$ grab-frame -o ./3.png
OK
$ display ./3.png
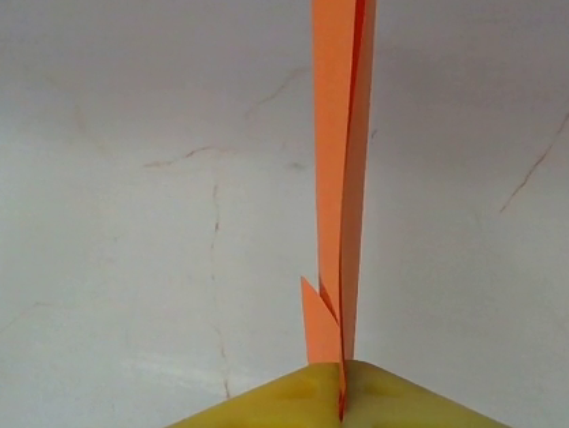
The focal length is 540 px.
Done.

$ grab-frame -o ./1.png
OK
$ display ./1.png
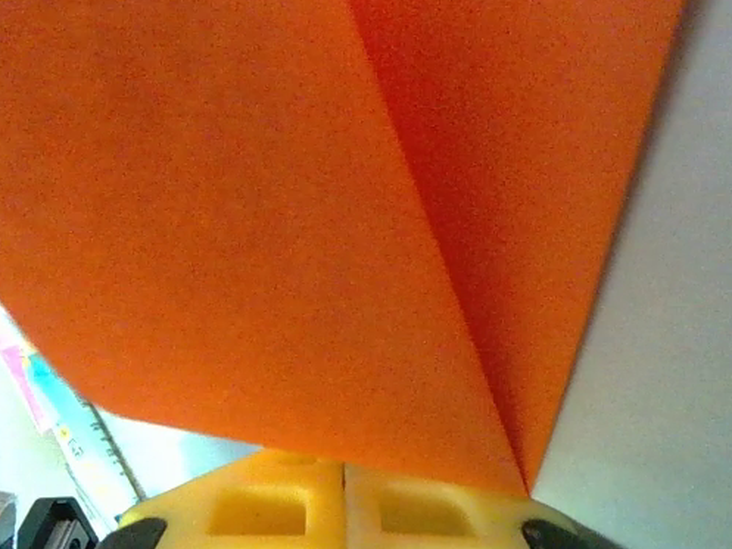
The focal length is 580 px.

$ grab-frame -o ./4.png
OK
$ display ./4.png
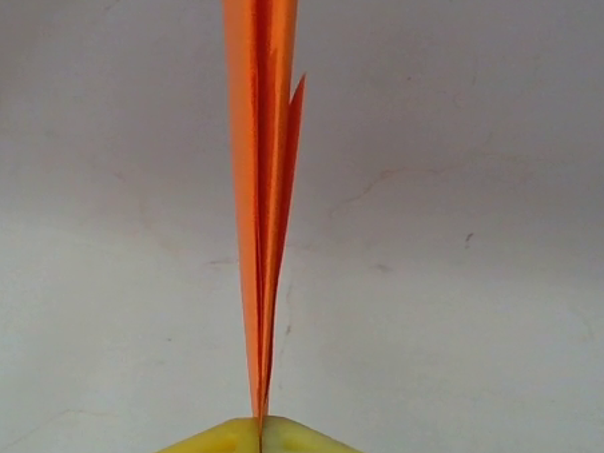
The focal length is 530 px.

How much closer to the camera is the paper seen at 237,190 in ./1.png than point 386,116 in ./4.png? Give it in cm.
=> 17.0
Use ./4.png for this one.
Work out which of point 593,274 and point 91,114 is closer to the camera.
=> point 593,274
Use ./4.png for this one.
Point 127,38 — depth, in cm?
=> 25.8
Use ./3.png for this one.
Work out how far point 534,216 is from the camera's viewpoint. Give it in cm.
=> 20.5
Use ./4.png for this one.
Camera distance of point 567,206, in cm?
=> 21.5
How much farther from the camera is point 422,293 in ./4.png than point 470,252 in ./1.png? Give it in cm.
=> 14.8
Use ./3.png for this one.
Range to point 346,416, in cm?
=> 7.2
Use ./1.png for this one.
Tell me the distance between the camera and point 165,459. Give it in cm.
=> 22.6
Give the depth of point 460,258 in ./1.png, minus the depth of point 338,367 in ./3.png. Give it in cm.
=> -2.3
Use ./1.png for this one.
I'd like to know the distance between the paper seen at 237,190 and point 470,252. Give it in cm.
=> 2.6
